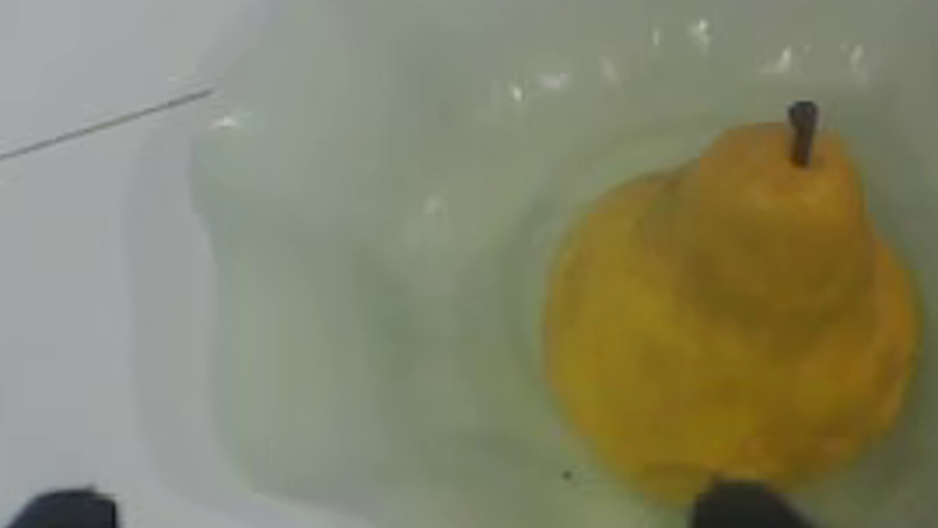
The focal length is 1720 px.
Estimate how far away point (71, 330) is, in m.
0.431
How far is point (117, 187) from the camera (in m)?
0.453
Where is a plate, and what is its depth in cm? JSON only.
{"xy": [404, 75], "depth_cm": 41.6}
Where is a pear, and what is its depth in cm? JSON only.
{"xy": [729, 319], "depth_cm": 32.3}
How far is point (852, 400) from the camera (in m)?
0.335
